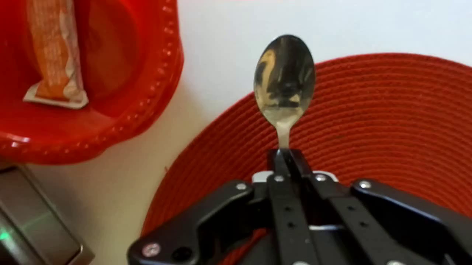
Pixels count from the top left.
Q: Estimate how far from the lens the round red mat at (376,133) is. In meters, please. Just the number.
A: 0.197
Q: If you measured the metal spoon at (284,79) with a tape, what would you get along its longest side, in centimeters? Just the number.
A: 5.7
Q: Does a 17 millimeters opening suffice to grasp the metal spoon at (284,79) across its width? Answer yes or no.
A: No.
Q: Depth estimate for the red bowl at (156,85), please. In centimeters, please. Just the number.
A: 14.4
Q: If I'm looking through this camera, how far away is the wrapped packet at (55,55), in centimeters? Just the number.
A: 17.2
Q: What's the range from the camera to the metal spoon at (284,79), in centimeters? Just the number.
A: 15.6
